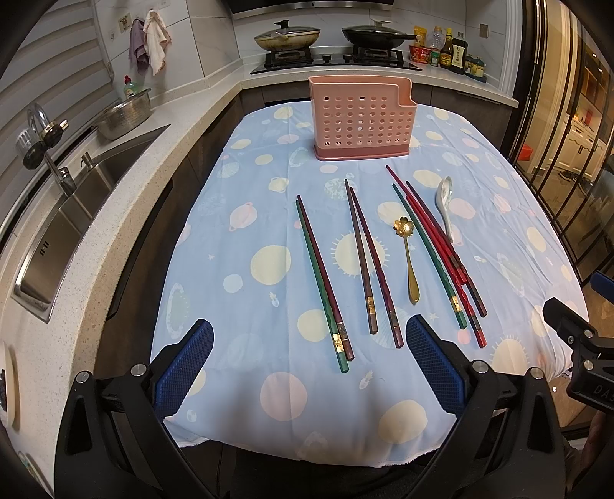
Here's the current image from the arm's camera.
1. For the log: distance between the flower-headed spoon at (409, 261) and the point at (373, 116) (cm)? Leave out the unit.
24.2
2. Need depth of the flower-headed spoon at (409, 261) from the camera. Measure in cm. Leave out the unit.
26.8
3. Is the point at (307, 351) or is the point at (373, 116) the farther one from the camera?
point at (373, 116)
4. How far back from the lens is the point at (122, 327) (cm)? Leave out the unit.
26.6
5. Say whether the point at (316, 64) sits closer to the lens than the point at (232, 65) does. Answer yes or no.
Yes.
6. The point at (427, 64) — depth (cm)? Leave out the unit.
90.0
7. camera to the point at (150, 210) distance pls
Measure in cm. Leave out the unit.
33.9
